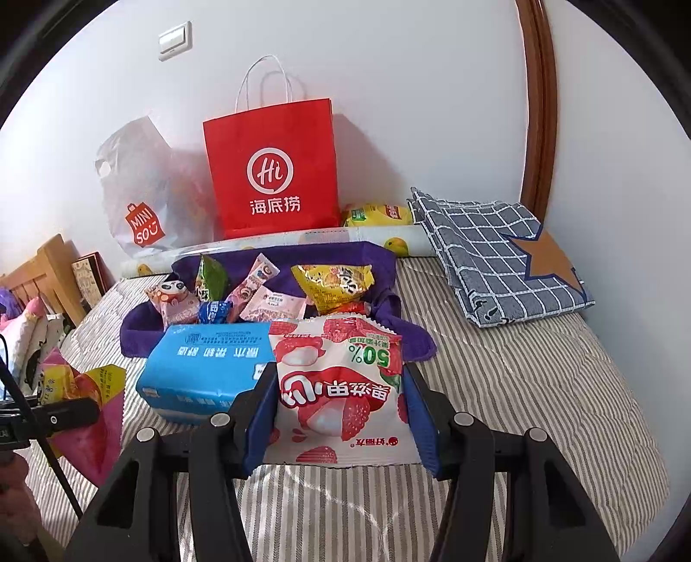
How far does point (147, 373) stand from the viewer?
0.178 m

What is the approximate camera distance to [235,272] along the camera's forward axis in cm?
41.4

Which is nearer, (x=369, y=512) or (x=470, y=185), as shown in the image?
(x=369, y=512)

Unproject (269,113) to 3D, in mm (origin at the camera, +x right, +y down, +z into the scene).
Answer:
(-114, -298, 336)

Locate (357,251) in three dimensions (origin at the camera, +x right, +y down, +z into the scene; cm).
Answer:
(2.5, -7.5, 40.7)

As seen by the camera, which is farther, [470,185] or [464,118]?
[470,185]

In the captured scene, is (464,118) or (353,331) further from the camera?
(464,118)

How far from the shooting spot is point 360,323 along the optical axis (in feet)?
0.413

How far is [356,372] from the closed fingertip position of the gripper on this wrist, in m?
0.025

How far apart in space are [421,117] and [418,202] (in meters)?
0.202

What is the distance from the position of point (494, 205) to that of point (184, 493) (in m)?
0.642

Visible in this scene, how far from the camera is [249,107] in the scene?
0.407 m

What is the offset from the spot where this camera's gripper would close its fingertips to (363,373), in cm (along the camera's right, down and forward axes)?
(0.8, -0.6, -2.3)

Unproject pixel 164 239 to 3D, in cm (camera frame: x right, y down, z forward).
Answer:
(-34.6, -12.0, 42.8)

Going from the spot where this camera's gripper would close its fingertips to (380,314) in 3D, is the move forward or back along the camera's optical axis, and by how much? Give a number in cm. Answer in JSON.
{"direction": "forward", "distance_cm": 13.6}

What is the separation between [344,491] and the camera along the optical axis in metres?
0.158

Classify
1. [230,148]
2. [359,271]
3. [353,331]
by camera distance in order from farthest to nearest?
1. [230,148]
2. [359,271]
3. [353,331]

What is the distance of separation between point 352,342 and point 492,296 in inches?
9.90

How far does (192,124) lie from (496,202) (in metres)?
0.670

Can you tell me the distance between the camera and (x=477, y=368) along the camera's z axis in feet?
0.791

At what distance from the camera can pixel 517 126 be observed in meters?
0.404

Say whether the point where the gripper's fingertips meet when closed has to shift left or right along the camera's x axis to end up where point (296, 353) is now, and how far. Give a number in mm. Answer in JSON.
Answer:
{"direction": "left", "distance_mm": 20}

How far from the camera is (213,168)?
393 millimetres

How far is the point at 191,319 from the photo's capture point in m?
0.301

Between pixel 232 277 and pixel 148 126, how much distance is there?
35.6 cm

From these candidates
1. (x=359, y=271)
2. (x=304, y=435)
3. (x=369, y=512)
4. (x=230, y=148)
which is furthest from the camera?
(x=230, y=148)

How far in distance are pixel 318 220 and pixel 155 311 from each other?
30.7cm
